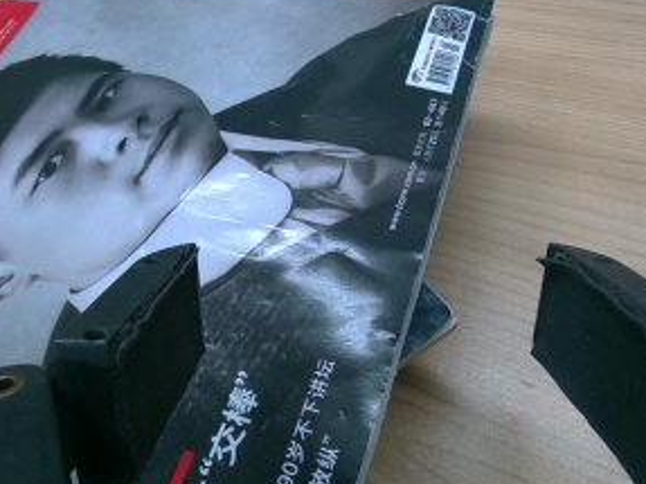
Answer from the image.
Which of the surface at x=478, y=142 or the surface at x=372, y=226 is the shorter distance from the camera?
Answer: The surface at x=372, y=226.
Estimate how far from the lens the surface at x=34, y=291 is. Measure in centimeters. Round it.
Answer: 15 cm.
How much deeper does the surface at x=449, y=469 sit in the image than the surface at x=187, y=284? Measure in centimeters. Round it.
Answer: 7 cm.
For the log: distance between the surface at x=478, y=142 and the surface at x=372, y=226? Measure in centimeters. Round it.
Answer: 9 cm.
